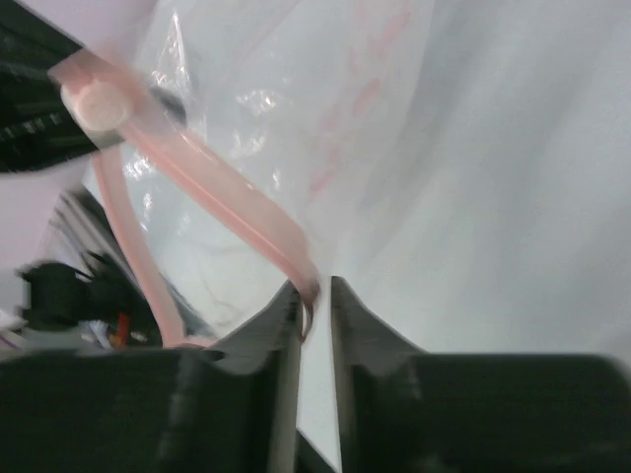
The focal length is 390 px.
Which one is deeper in the image, the spot at <295, 291> or the spot at <269, 338>?
The spot at <295, 291>.
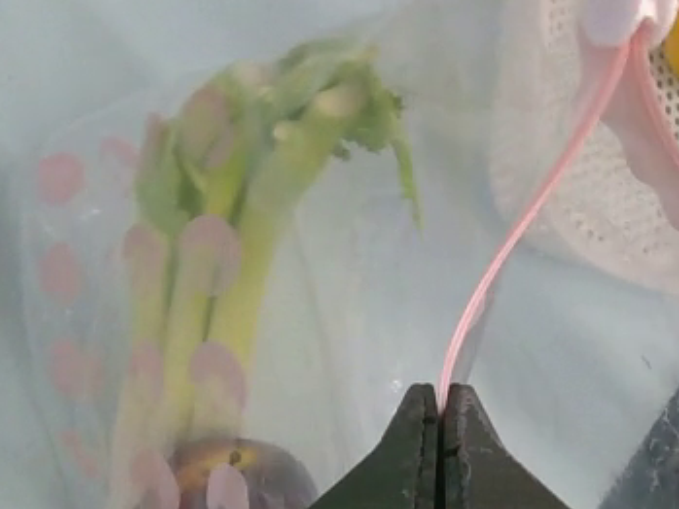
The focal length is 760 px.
Which one is deeper in the image, the spot at <0, 329> or the spot at <555, 331>?
The spot at <555, 331>.
